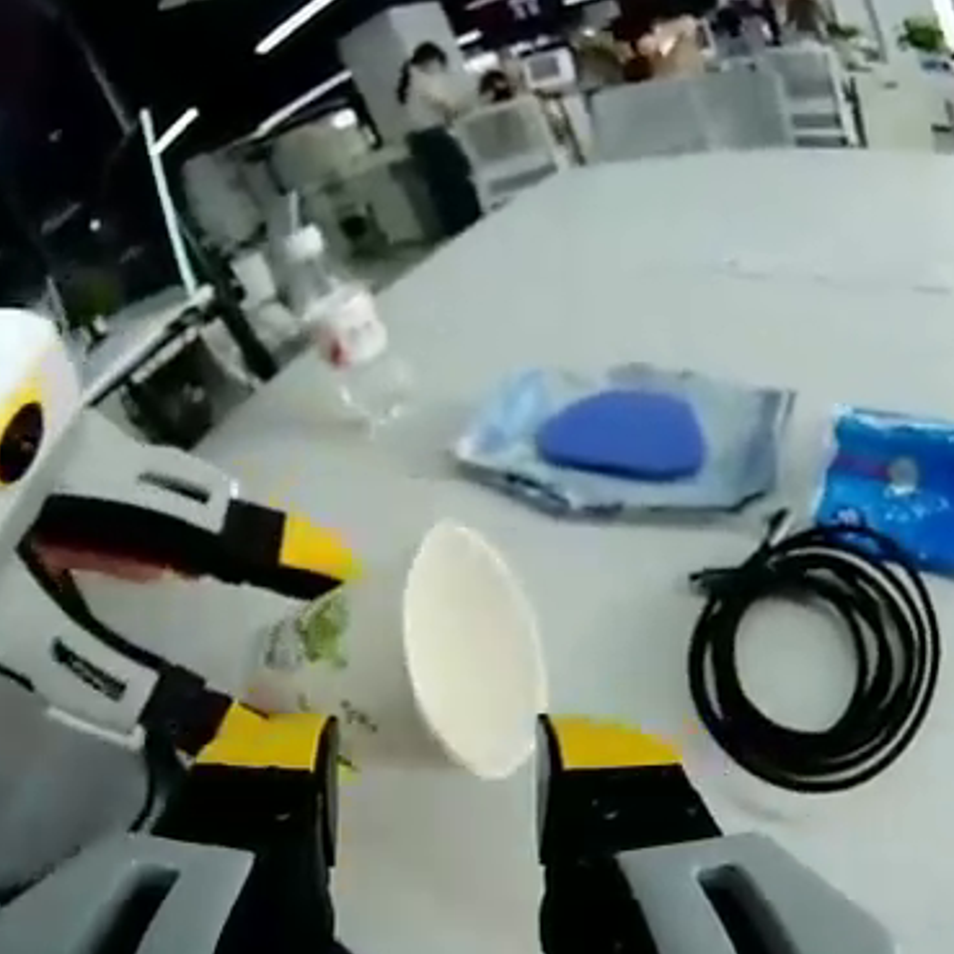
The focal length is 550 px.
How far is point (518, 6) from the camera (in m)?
2.462
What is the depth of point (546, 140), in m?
2.206
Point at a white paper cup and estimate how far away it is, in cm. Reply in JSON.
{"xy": [420, 652], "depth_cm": 13.0}
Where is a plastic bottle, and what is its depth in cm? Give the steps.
Pixel: (332, 306)
Endpoints: (313, 341), (374, 308)
Apparent span = √((374 − 313)² + (341 − 308)²) = 69 px
True span ≈ 5.5 cm
Depth = focal length × true span ÷ apparent span = 550 × 5.5 ÷ 69 = 43.8 cm
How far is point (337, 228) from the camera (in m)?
4.263
